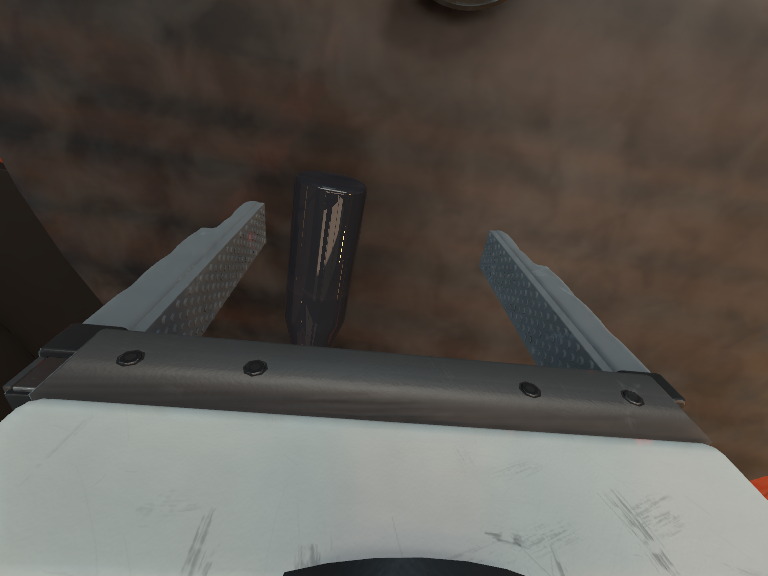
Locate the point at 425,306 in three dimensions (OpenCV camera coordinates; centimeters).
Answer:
(3.8, 1.7, 32.0)

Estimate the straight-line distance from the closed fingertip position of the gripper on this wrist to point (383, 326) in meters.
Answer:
0.142

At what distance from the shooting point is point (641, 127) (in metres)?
0.251

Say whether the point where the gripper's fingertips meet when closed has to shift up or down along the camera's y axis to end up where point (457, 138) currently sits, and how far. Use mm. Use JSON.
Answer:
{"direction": "up", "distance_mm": 80}

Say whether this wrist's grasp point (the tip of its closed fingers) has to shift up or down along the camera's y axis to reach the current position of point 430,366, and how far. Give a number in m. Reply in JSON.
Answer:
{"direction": "down", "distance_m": 0.048}

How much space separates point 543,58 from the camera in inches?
9.31

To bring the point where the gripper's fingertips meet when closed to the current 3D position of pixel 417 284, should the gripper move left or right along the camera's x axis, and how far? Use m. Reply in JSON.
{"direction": "right", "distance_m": 0.034}

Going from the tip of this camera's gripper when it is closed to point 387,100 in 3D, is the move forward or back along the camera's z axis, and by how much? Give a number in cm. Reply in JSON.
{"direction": "forward", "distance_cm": 4.5}

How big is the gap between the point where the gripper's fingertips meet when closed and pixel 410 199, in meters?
0.088

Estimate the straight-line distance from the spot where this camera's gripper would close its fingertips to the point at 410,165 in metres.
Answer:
0.093

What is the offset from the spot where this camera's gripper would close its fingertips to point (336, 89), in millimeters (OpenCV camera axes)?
(-30, -111, 44)

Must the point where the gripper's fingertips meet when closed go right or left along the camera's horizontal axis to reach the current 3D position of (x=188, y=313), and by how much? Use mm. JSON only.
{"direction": "left", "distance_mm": 60}

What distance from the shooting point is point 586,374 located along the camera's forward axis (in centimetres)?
8.4

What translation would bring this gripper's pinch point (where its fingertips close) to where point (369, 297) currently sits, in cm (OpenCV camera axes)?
(-0.9, 3.9, 11.3)

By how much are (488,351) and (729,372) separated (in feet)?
0.757

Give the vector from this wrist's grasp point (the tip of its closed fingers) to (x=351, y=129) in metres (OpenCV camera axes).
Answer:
(-0.020, -0.087, 0.054)

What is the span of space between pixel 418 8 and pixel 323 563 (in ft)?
0.938

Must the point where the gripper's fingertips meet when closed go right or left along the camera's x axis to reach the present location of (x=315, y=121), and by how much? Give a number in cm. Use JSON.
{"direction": "left", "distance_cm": 4.7}

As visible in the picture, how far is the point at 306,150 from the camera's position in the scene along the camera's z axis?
0.268 meters

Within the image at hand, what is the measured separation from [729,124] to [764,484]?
2058 millimetres
